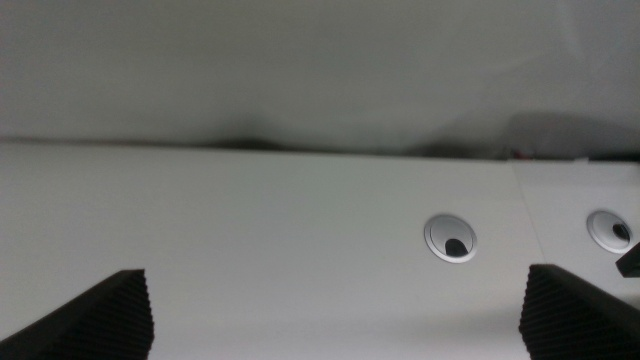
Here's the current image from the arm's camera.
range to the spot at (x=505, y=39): 0.452 m
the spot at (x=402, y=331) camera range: 0.414 m
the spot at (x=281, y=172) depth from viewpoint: 0.498 m
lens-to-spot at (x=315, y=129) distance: 0.512 m
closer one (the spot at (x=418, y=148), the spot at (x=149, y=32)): the spot at (x=149, y=32)
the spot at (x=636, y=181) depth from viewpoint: 0.585 m
